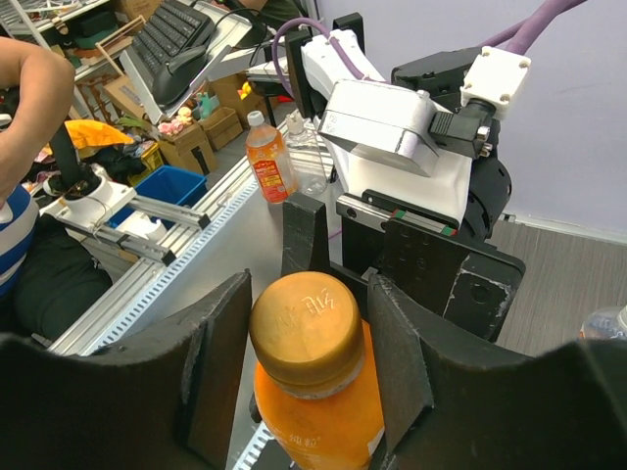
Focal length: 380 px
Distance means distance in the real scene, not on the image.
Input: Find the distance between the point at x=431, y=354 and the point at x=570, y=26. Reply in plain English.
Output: Straight-line distance, the point at x=431, y=354 to the point at x=570, y=26: 62.2 cm.
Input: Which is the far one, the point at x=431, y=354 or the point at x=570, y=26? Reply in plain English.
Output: Seen from the camera, of the point at x=431, y=354 and the point at x=570, y=26 the further one is the point at x=570, y=26.
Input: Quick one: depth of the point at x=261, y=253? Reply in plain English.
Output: The point at x=261, y=253 lies at roughly 78.0 cm from the camera.
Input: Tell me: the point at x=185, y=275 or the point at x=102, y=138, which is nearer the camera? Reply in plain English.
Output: In the depth comparison of the point at x=185, y=275 and the point at x=102, y=138, the closer one is the point at x=185, y=275.
